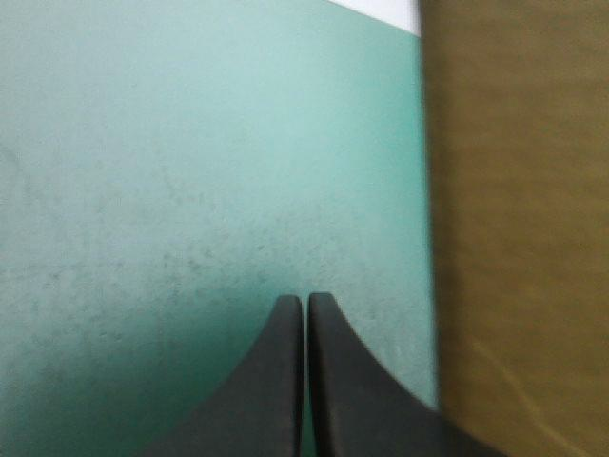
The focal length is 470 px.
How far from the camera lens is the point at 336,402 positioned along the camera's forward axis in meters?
0.071

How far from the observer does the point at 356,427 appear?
0.064 m

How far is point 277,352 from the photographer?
8.7 centimetres

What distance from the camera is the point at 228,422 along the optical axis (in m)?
0.066

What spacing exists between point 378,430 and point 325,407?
1.1cm

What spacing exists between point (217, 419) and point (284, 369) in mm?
17

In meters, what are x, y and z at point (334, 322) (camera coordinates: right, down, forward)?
(0.007, 0.025, 0.099)

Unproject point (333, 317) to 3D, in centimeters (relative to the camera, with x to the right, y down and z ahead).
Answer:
(0.7, 2.4, 10.1)

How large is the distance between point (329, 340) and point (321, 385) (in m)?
0.010

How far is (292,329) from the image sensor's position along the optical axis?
96mm

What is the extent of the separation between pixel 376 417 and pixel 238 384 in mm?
23

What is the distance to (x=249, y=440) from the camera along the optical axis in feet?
0.200

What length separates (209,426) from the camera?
0.065m

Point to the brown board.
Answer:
(519, 239)

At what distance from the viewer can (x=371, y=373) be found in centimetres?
8.0
